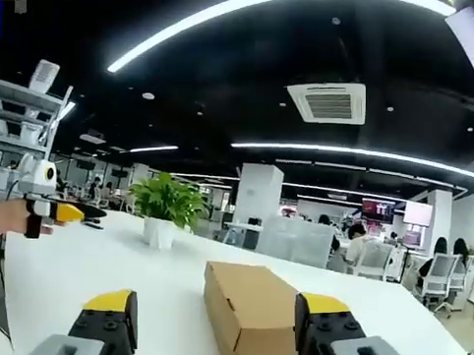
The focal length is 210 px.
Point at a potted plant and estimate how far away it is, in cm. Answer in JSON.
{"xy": [169, 203], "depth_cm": 85.0}
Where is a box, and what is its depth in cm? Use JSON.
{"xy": [250, 303], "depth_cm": 27.2}
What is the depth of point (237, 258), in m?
0.97
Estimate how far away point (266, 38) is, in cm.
163.3
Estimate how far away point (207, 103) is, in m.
3.26
